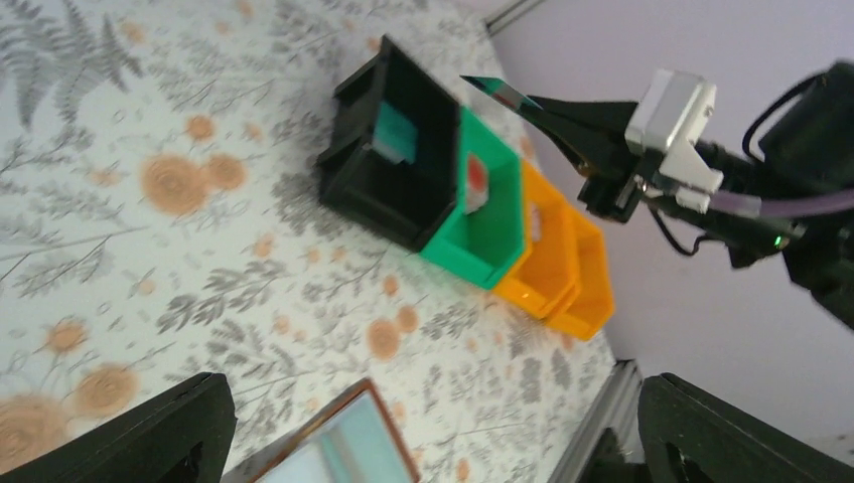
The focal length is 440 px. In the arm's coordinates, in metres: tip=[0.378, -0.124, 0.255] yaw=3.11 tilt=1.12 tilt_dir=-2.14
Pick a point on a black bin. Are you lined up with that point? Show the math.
Black bin: pixel (387, 183)
Where the gripper would land, going straight down: (127, 430)
Gap right in the image ≈ 0.184 m
Gap up in the image ≈ 0.256 m
Image right, in the arm's axes = (cos(yaw), sin(yaw)) = (cos(3.11), sin(3.11)) = (-1.000, 0.032)
Image up, in the arm's axes = (-sin(yaw), cos(yaw)) = (-0.032, -1.000)
Move = gap right × image right + gap up × image up = 0.184 × (-1.000, 0.032) + 0.256 × (-0.032, -1.000) = (-0.192, -0.250) m
New position = tip + move = (0.378, -0.124) + (-0.192, -0.250) = (0.186, -0.374) m
Distance to move = √((-0.192)² + (-0.250)²) = 0.315 m
Lined up (within 0.02 m)? 0.315 ≥ 0.02, so no
